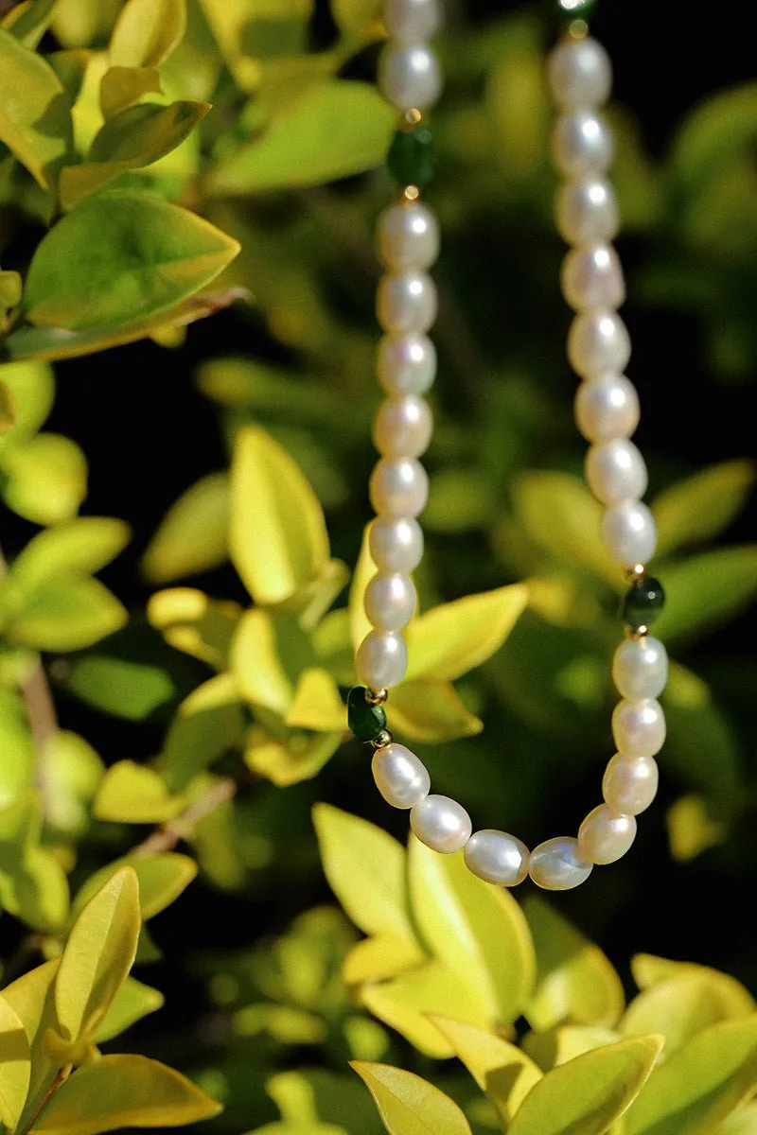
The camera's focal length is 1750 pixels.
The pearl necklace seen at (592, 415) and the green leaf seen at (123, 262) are 6.1 centimetres apart.
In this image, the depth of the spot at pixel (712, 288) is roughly 28.2 centimetres.
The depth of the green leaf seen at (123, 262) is 18.9 centimetres.
